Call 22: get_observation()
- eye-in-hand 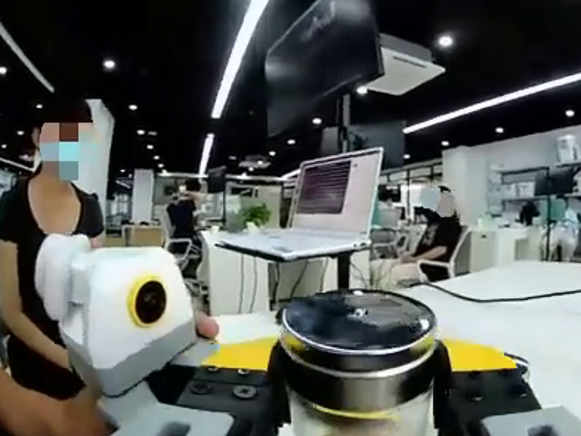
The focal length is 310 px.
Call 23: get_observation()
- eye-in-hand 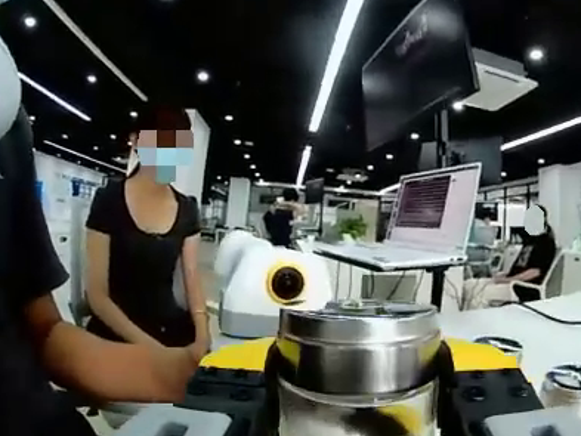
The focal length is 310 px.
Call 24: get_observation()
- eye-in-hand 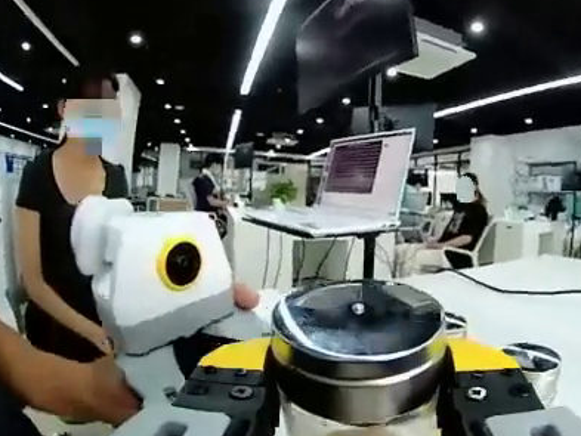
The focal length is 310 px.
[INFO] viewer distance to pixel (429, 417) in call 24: 8 centimeters
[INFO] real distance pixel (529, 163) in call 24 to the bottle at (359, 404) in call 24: 553 centimeters
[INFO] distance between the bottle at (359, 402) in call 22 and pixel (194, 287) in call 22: 362 centimeters
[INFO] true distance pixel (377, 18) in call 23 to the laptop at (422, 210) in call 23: 247 centimeters
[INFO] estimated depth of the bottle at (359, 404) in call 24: 7 centimeters
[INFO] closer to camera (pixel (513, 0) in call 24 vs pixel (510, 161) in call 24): pixel (513, 0) in call 24
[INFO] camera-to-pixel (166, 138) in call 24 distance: 583 centimeters
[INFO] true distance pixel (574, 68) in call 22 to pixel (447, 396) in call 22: 447 centimeters
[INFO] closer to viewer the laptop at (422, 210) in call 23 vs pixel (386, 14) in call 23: the laptop at (422, 210) in call 23
